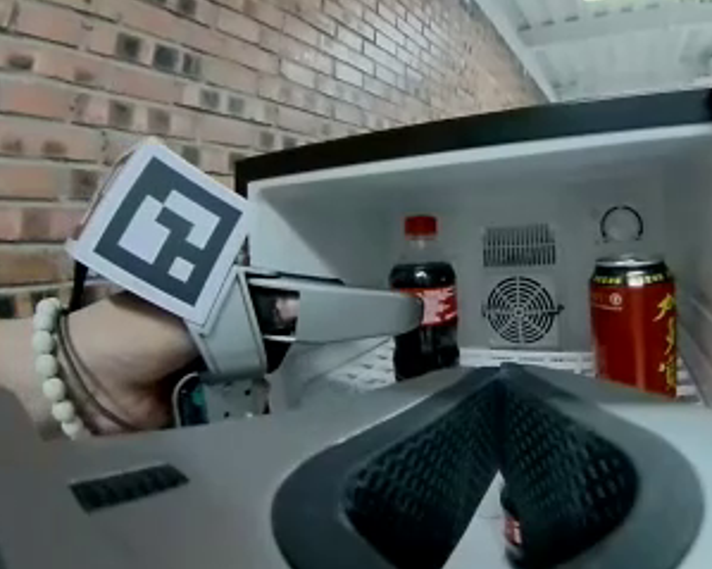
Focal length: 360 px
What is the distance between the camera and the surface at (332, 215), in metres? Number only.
0.395

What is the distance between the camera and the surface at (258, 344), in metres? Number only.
0.199

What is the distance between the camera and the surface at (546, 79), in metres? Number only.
2.814

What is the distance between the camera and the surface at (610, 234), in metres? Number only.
0.307

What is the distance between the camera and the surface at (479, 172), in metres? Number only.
0.227

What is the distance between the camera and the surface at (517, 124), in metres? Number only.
0.176

